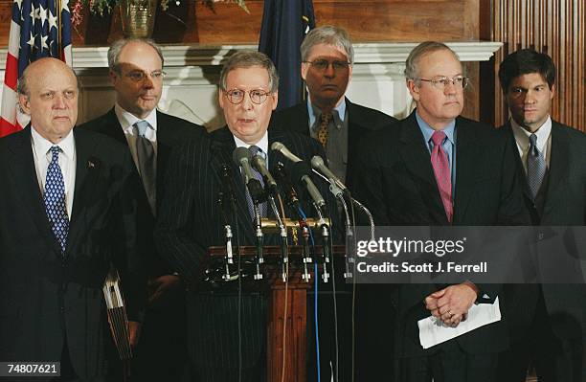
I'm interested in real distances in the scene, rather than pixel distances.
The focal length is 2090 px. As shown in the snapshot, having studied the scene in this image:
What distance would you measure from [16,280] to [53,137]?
2.13ft

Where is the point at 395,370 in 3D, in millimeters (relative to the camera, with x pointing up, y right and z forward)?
(-691, 397, 8047)

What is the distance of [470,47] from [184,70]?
1616 millimetres

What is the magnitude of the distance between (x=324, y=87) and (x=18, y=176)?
2173mm

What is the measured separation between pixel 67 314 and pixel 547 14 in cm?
482

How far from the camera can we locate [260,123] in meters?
8.31

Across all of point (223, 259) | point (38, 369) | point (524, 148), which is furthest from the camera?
point (524, 148)

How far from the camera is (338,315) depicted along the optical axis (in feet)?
24.4

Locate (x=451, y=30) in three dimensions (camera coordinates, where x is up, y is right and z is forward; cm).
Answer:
(95, 94, 1232)

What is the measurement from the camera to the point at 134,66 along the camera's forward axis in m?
9.75

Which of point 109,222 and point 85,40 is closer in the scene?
point 109,222

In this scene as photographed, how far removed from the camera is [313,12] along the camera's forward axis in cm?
1116

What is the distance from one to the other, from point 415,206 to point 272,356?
5.74 ft

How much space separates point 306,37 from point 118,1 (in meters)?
1.58

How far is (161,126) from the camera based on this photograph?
32.7 ft

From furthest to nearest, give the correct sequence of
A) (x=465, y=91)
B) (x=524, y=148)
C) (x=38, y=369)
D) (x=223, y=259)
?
(x=465, y=91) → (x=524, y=148) → (x=38, y=369) → (x=223, y=259)

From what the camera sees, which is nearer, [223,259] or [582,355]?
[223,259]

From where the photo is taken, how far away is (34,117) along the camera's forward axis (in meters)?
8.44

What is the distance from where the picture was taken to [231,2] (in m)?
12.1

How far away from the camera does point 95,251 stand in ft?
27.2

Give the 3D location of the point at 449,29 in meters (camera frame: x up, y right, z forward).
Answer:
(0.96, 0.93, 12.32)

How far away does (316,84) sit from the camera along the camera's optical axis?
32.6ft

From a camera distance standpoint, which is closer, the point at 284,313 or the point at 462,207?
the point at 284,313
